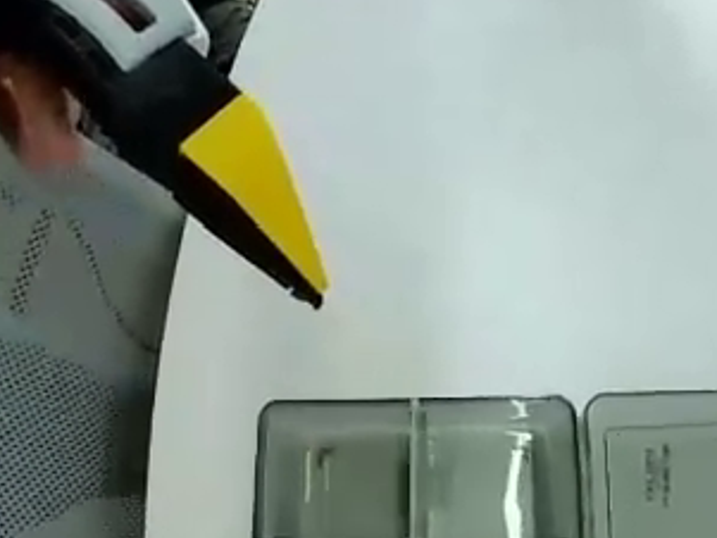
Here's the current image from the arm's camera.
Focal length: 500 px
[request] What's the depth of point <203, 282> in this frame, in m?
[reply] 0.27 m.
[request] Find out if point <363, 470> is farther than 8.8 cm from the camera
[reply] Yes.
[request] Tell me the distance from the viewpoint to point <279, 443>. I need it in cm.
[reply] 18 cm.
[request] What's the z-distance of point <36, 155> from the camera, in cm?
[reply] 13 cm.
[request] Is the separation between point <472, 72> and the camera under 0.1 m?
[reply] No.
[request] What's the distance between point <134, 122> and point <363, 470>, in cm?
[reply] 17 cm.
